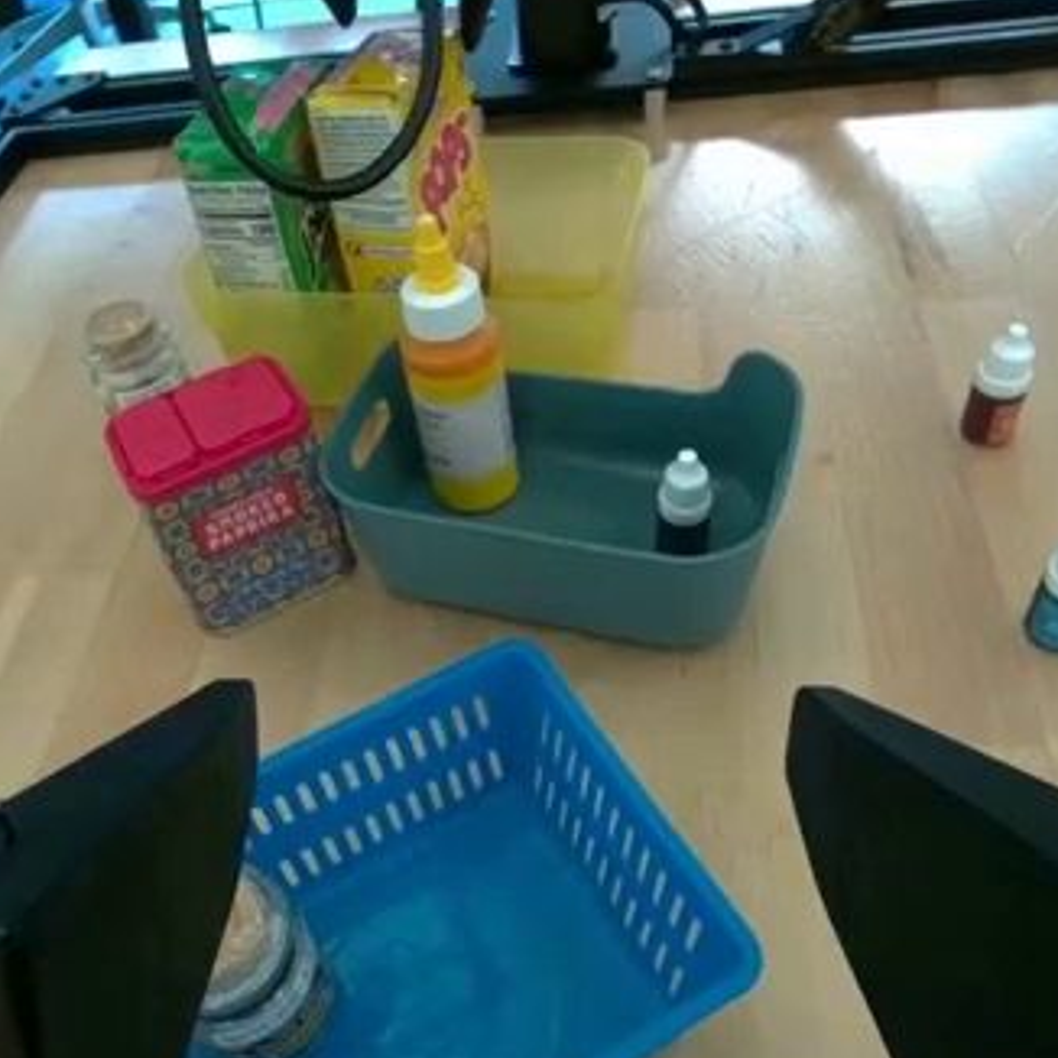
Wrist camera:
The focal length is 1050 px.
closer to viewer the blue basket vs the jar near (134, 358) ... The blue basket
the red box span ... 3 in
